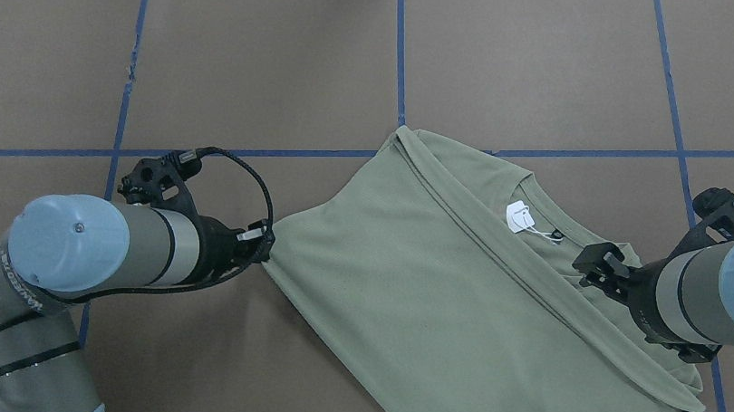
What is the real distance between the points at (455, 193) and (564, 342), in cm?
24.3
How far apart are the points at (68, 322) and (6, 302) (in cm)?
5.2
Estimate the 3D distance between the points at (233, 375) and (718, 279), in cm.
58.4
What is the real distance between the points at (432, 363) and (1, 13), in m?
0.85
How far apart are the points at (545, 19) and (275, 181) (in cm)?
48.3
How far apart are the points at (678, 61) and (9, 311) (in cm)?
91.2
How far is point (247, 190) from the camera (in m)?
0.88
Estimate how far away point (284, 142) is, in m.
0.90
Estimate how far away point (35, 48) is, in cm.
95.3
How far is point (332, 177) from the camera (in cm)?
88.8
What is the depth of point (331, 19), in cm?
98.0
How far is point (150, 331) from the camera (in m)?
0.80
